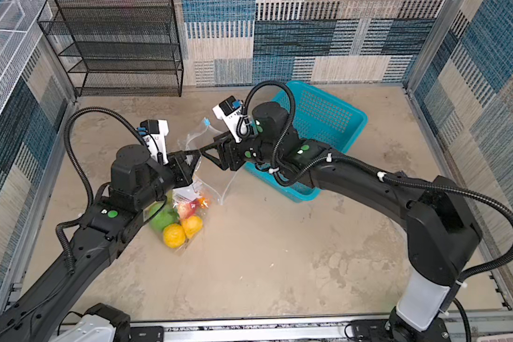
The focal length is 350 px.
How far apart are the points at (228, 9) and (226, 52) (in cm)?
15.9
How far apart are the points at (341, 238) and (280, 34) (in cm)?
61.9
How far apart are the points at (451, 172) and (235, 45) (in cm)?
75.9
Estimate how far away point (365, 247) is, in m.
0.88
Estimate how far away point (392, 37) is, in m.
1.12
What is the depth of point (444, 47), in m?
1.08
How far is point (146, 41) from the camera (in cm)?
112.1
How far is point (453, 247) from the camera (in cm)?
48.1
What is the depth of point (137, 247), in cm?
88.6
